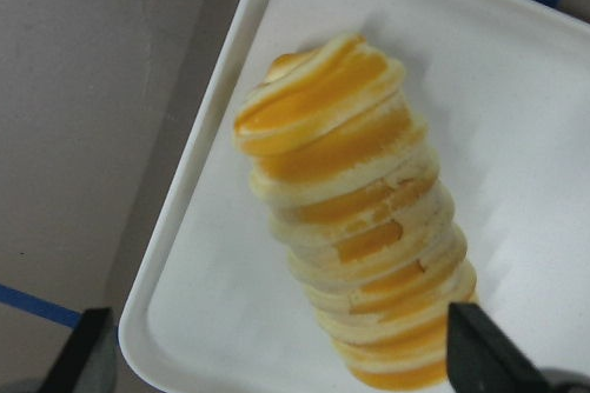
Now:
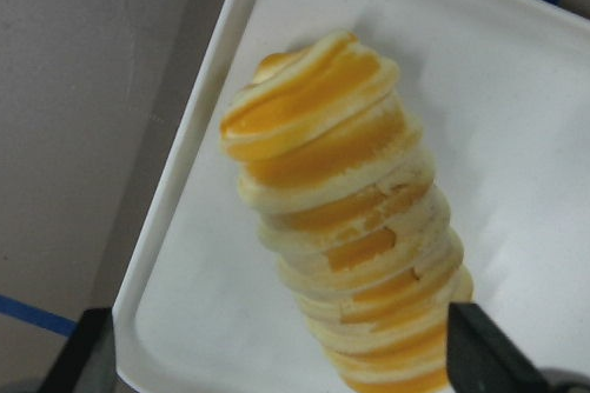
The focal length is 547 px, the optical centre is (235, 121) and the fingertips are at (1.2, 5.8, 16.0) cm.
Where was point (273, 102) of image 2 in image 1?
[285, 100]
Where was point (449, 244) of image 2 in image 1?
[453, 237]
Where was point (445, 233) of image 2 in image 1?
[449, 227]
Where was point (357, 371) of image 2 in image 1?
[364, 361]
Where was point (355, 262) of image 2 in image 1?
[363, 254]
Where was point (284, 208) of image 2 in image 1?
[295, 202]
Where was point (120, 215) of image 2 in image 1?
[135, 212]
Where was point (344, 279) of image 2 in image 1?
[352, 270]
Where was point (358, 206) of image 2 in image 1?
[367, 199]
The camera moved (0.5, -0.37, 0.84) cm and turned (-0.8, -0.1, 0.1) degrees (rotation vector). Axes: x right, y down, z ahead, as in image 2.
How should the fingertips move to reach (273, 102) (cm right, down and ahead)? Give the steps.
Match in image 1: (285, 100)
Lens distortion: small
With the camera's turn undone = (285, 100) rotated by (0.8, 0.1, -0.1) degrees = (286, 92)
Parallax in x = 286 − 273 = 13 px
Pixels from centre = 286 − 235 = 51 px
Depth = (focal length × move right − pixels from centre × move ahead) ÷ parallax = (547 × 0.5 − 51 × 0.84) ÷ 13 = (273.5 − 42.84) ÷ 13 = 230.66 ÷ 13 = 17.7 cm
Right of the camera = (x − centre x) × depth ÷ focal length = (273 − 235) × 17.7 ÷ 547 = 1.2 cm
Down from the camera = (y − centre y) × depth ÷ focal length = (102 − 121) × 17.7 ÷ 547 = -0.6 cm
Offset = (right, down, depth) − fingertips = (1.2, -0.6, 17.7) − (1.2, 5.8, 16.0) = (0.0, -6.4, 1.7) cm
Would the fingertips close on that exact spot? no
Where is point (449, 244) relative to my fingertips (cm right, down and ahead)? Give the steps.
Match in image 1: (453, 237)
Lens distortion: small
With the camera's turn undone = (453, 237) rotated by (0.8, 0.1, -0.1) degrees = (454, 229)
Parallax in y = 229 − 244 = -15 px
Pixels from centre = 229 − 121 = 108 px
Depth = (focal length × move down − pixels from centre × move ahead) ÷ parallax = (547 × (-0.37) − 108 × 0.84) ÷ (-15) = (-202.39 − 90.72) ÷ (-15) = -293.11 ÷ (-15) = 19.5 cm
Right of the camera = (x − centre x) × depth ÷ focal length = (449 − 235) × 19.5 ÷ 547 = 7.6 cm
Down from the camera = (y − centre y) × depth ÷ focal length = (244 − 121) × 19.5 ÷ 547 = 4.4 cm
Offset = (right, down, depth) − fingertips = (7.6, 4.4, 19.5) − (1.2, 5.8, 16.0) = (6.4, -1.4, 3.5) cm
Would the fingertips close on that exact spot? no
